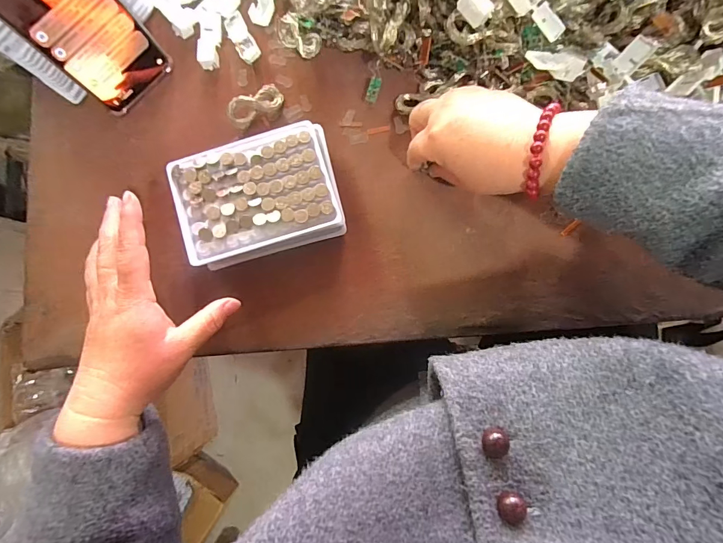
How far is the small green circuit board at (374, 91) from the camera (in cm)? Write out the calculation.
Edge pixels: (377, 76), (369, 102)
True span ≈ 2.6 cm
Span in the image = sqrt((377 - 369)^2 + (102 - 76)^2) = 27 px
Focal length ≈ 390 px
Depth = focal length * true span / span in the image = 390 * 2.6 / 27 = 37.6 cm
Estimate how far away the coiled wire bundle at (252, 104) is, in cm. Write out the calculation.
Edge pixels: (229, 119), (284, 96)
True span ≈ 5.7 cm
Span in the image = sqrt((284 - 229)^2 + (119 - 96)^2) = 60 px
Depth = focal length * true span / span in the image = 390 * 5.7 / 60 = 37.0 cm
